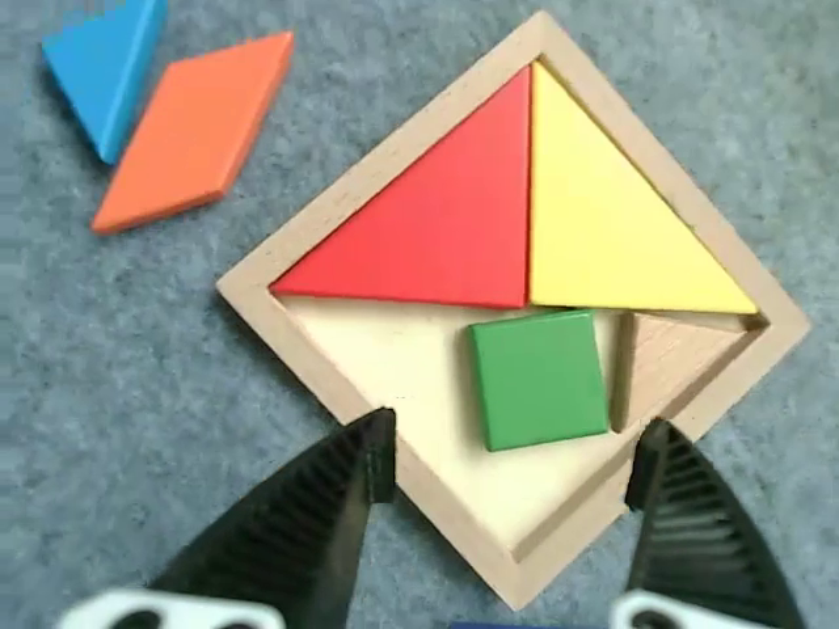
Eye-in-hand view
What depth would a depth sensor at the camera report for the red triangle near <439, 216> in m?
0.161
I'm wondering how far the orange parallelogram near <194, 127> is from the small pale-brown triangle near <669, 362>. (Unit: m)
0.144
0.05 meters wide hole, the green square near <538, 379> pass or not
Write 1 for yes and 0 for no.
1
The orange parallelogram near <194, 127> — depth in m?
0.151
